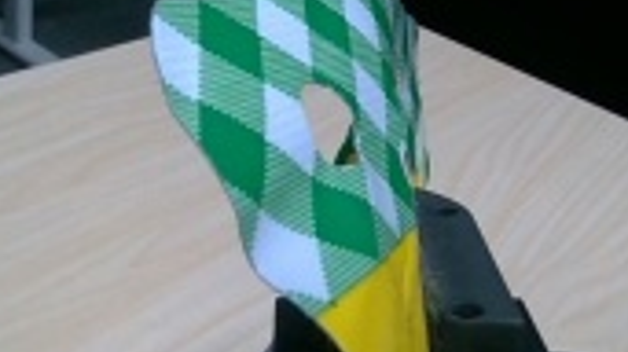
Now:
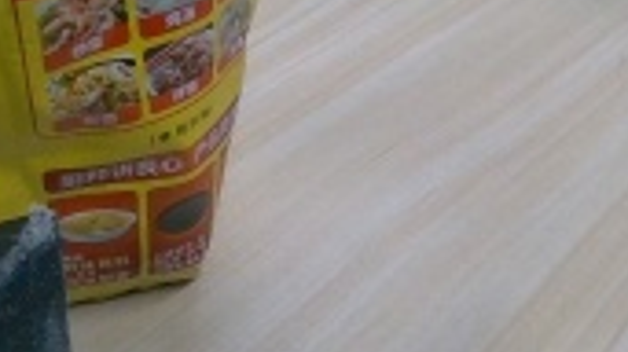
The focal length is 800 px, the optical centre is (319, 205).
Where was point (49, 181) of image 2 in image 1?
out of view
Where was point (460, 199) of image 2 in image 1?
out of view
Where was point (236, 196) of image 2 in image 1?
out of view
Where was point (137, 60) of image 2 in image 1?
out of view
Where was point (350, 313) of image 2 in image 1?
out of view
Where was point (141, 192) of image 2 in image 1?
out of view
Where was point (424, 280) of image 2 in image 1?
out of view
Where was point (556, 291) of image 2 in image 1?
out of view
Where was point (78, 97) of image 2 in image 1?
out of view
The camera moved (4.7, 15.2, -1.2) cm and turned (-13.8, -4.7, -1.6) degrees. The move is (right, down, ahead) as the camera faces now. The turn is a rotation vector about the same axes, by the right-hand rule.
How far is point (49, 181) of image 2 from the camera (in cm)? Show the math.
Same point in image 1: out of view, so can't triangulate
Estimated depth ≈ 14.3 cm
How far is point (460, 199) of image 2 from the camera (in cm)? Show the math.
Same point in image 1: out of view, so can't triangulate
Estimated depth ≈ 22.4 cm
